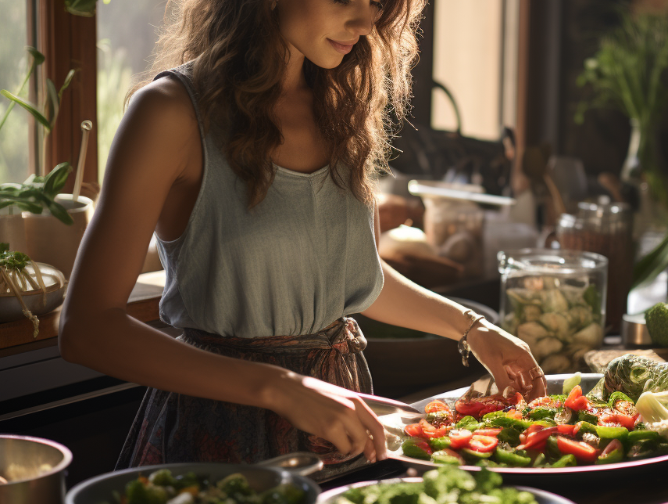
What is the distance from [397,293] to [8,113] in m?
1.06

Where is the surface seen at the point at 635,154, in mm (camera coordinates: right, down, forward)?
(1104, -356, 3517)

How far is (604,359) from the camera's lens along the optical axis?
1.89 m

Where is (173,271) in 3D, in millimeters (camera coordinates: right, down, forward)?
(-237, 29, 1463)

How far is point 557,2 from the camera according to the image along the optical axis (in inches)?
156

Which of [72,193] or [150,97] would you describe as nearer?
[150,97]

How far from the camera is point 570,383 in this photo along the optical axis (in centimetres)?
163

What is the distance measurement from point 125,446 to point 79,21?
50.6 inches

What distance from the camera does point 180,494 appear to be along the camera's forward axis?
1047 mm

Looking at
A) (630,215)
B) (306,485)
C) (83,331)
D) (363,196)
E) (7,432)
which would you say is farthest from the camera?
(630,215)

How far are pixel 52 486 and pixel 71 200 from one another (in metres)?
1.34

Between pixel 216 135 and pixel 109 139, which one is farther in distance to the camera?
pixel 109 139

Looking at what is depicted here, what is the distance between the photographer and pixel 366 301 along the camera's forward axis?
5.19 ft

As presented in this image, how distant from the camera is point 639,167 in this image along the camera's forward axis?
3.46 meters

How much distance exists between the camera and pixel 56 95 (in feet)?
7.68

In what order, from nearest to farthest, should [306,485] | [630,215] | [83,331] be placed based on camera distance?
1. [306,485]
2. [83,331]
3. [630,215]

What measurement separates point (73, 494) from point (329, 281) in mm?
591

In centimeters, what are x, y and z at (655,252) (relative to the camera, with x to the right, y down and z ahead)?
(83, 0, 248)

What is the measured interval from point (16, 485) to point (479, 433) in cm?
64

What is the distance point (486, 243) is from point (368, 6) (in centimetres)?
143

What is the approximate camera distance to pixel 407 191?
111 inches

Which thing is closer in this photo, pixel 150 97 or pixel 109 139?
pixel 150 97

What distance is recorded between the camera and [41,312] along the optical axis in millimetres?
2052
